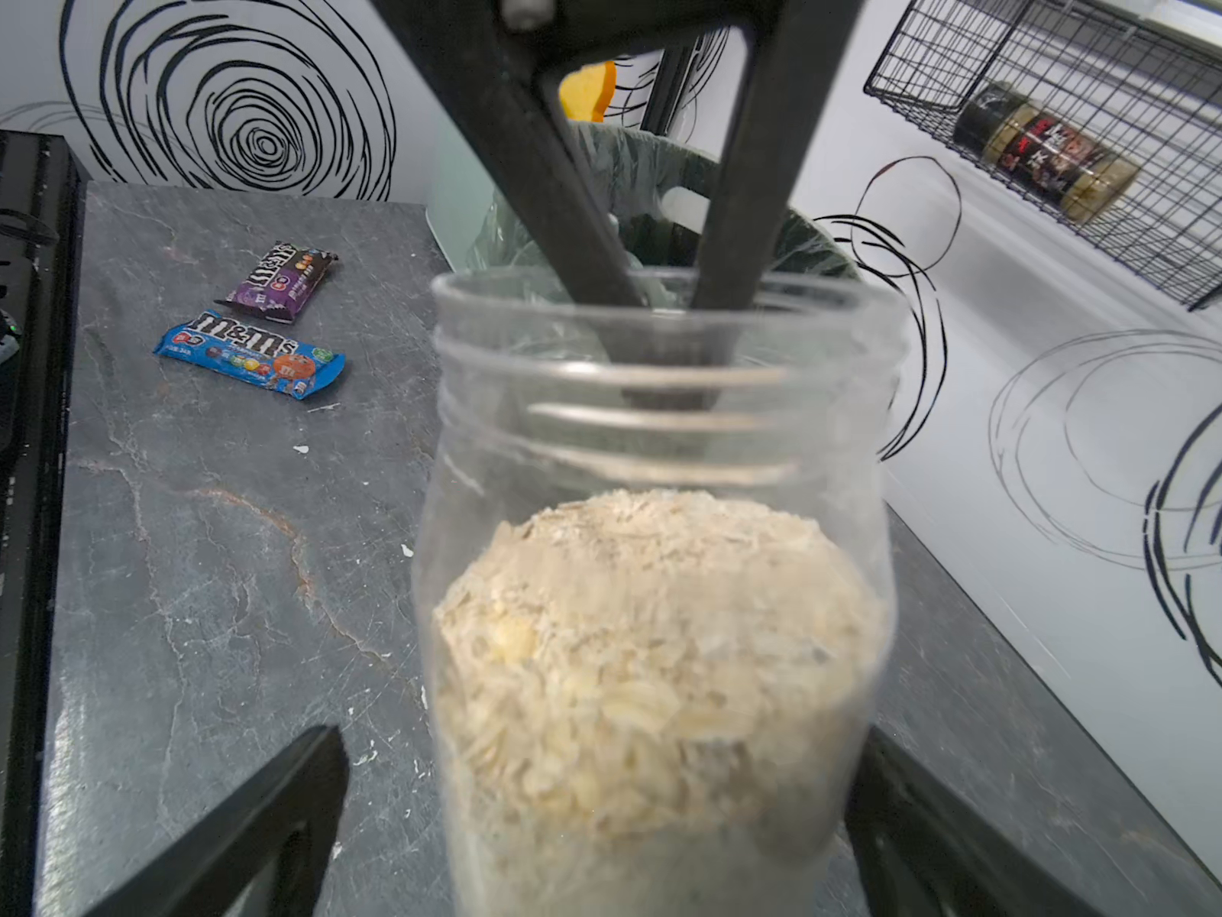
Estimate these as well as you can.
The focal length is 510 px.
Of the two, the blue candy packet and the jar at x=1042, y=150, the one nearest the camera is the jar.
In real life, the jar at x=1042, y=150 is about 4.4 inches long.
